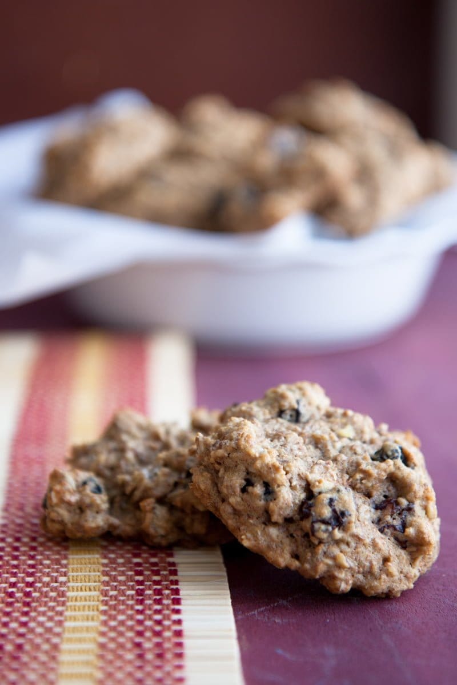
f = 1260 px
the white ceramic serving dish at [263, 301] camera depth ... 561 mm
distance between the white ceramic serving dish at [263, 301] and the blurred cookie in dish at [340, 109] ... 121 mm
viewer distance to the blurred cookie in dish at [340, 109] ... 621 mm
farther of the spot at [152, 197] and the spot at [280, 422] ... the spot at [152, 197]
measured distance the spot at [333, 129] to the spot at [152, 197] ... 105 mm
